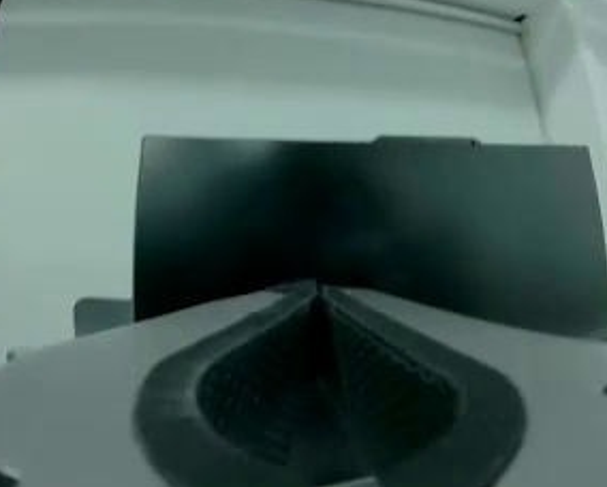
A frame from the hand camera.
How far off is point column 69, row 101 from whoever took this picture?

61.2 centimetres.

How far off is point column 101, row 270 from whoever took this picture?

65.8 centimetres.

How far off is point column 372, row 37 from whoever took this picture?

74.7 centimetres.

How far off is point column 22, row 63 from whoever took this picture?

57.3 centimetres.

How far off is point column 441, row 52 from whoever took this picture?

79.5 centimetres.

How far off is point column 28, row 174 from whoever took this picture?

60.8 centimetres.

